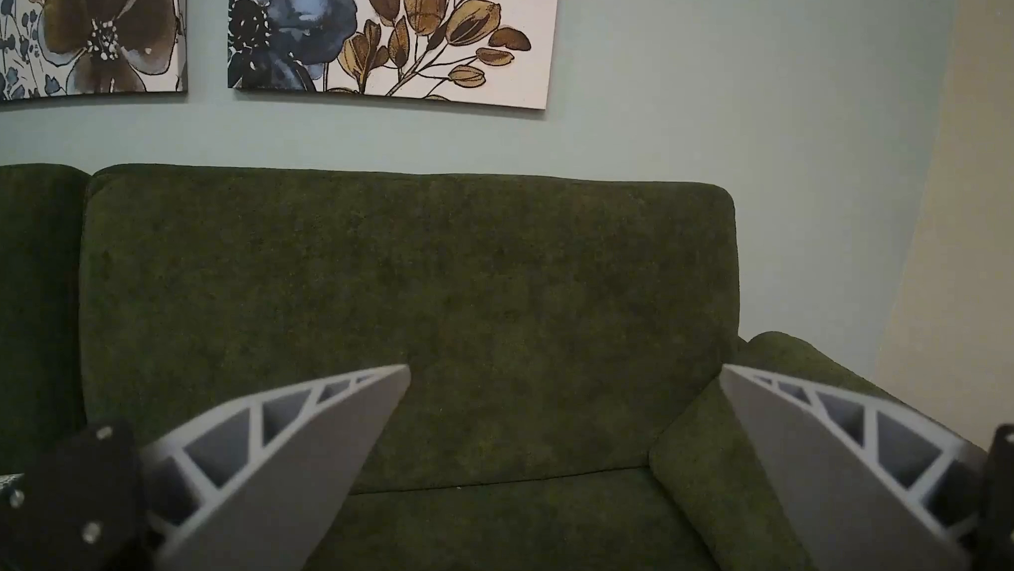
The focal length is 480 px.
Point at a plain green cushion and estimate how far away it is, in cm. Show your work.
Pixel: (558, 316)
Opposite edges: (404, 487), (412, 176)
Size in pixels = √((412 - 404)² + (487 - 176)²) = 311 px
Real size ≈ 43.6 cm
Distance = focal length × real size / size in pixels = 480 × 43.6 / 311 = 67.3 cm
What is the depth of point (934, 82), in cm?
127.0
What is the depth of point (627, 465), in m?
0.72
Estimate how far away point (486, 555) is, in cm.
55.0
